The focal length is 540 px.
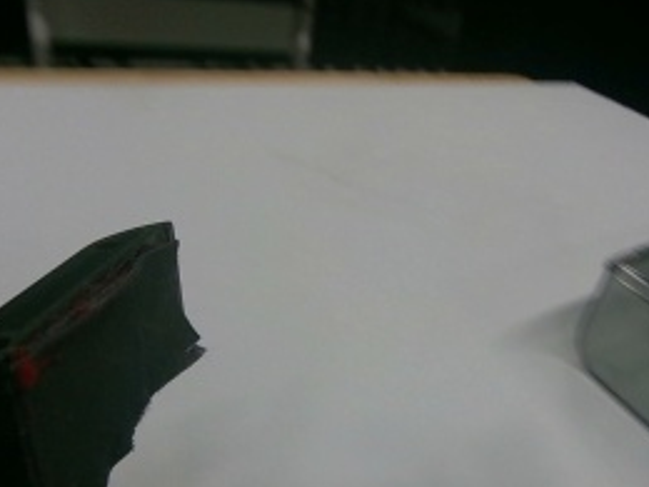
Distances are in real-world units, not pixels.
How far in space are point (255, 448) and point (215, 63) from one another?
201.1 cm

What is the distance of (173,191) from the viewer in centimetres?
28.6

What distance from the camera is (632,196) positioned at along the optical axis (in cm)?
37.3

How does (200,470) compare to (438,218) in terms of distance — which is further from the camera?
(438,218)

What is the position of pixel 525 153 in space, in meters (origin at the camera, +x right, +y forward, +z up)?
(0.159, 0.410, 0.071)

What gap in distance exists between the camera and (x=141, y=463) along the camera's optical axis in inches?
6.42

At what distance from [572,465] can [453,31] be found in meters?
1.515

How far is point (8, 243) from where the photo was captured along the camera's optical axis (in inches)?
9.24

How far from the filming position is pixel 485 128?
0.442 m

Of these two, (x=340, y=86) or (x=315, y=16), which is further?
(x=315, y=16)

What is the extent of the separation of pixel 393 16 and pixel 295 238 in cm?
179.1

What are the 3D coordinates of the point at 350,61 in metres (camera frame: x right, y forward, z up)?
(0.101, 1.989, 0.674)

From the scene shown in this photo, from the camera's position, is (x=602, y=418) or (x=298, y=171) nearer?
(x=602, y=418)

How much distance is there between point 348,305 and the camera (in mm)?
231

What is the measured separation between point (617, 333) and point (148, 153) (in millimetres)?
255

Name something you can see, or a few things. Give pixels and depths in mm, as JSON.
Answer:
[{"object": "box", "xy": [645, 343], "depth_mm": 188}]

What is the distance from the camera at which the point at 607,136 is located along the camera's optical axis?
48.3 cm

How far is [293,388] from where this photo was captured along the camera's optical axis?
19.1 centimetres
